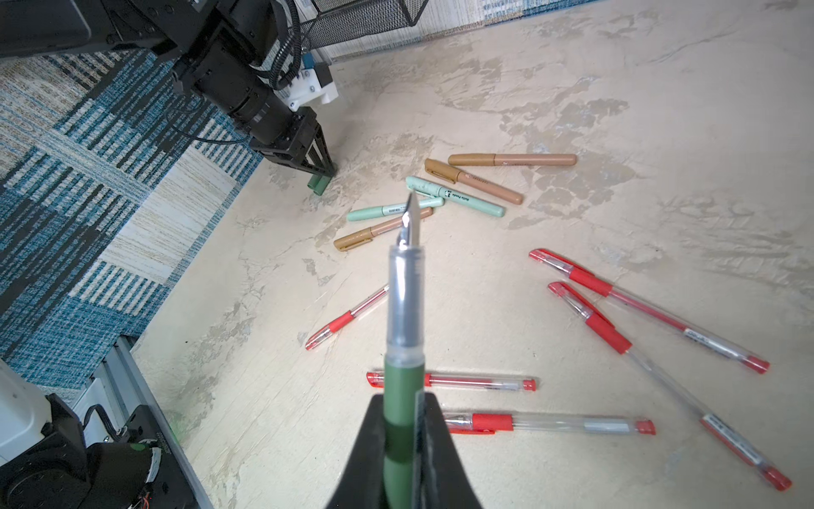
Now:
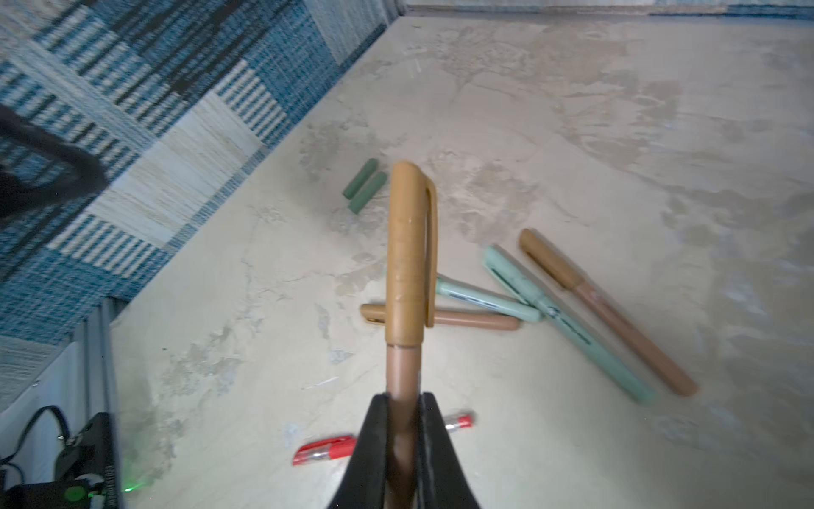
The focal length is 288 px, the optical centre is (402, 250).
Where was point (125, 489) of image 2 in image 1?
[176, 439]
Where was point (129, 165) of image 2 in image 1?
[131, 215]
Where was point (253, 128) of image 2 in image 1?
[227, 170]
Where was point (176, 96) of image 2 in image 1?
[163, 154]
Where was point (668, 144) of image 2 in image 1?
[499, 90]
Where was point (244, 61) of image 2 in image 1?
[213, 120]
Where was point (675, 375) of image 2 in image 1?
[512, 196]
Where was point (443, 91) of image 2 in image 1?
[366, 103]
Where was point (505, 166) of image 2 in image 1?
[412, 132]
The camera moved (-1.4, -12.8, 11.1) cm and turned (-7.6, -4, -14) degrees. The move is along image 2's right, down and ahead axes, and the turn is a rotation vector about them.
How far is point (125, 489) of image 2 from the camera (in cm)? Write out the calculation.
Same point in image 1: (176, 439)
Lens distortion: small, but non-square pixels can throw off triangulation
Depth by eye ≈ 29.5 cm
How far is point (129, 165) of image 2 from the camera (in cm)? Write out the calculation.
Same point in image 1: (131, 215)
Lens distortion: small
With the camera's turn undone = (131, 215) rotated by (7.6, 4, 14) degrees = (177, 117)
Disparity in x = 177 - 129 = 48 px
Pixels from centre = 177 - 402 = -225 px
Depth = (focal length · move right - pixels from centre · move ahead) / disparity = (288 · (-1.4) - (-225) · 11.1) / 48 = (-403.2 - (-2497.5)) / 48 = 2094.3 / 48 = 43.6 cm
